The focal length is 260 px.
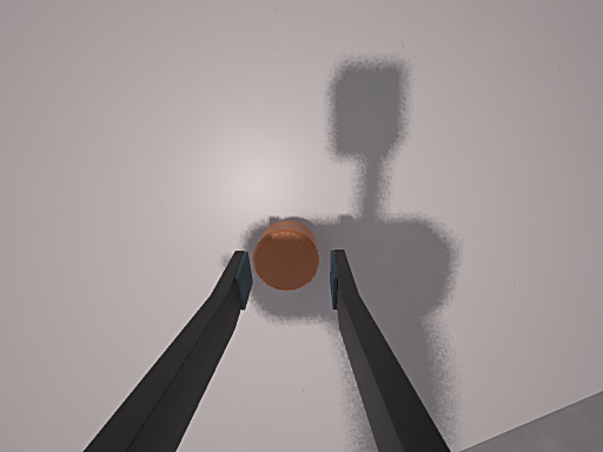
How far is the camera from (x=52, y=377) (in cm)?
19.0

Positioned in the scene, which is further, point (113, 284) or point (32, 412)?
point (32, 412)

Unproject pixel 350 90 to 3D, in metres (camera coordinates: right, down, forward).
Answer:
(0.027, -0.074, 0.142)

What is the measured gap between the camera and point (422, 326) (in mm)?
178

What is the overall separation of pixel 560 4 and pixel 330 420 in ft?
0.951

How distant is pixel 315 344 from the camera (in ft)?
0.598

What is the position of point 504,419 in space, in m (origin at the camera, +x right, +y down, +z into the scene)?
(0.154, 0.147, 0.198)

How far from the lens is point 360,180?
0.154m

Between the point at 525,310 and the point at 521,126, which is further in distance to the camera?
the point at 525,310

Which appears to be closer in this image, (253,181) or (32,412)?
(253,181)

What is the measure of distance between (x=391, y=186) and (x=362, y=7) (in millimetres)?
93

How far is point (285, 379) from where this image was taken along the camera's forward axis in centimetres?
19.0

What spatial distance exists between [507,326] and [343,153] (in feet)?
0.532

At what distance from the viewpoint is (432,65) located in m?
0.139

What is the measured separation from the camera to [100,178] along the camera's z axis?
0.507 feet

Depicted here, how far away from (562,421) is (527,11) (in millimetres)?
576

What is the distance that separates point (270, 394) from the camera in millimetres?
193

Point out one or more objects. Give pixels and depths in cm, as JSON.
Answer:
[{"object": "cylinder", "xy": [286, 256], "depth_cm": 14.1}]
